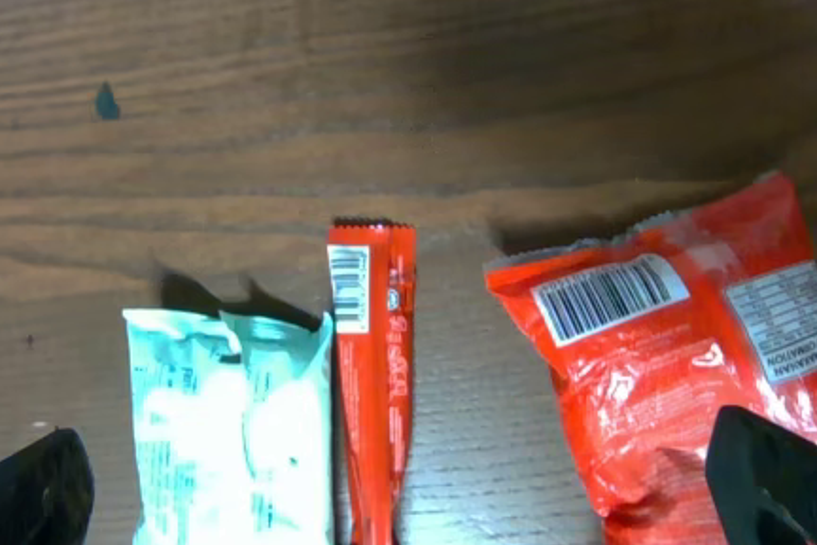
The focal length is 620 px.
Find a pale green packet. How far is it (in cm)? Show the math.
Location: (231, 371)
Endpoints: (136, 451), (329, 449)
Size in pixels = sqrt((329 - 136)^2 + (451 - 449)^2) = 193 px
Actual size: about 7.0 cm
Depth = focal length * actual size / size in pixels = 620 * 7.0 / 193 = 22.5 cm
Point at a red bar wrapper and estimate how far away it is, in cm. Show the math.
Location: (371, 250)
Endpoints: (343, 407), (411, 407)
Size in pixels = 411 - 343 = 68 px
Actual size: about 2.5 cm
Depth = focal length * actual size / size in pixels = 620 * 2.5 / 68 = 22.8 cm
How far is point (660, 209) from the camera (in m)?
0.225
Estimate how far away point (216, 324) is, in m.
0.226
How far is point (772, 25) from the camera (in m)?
0.221
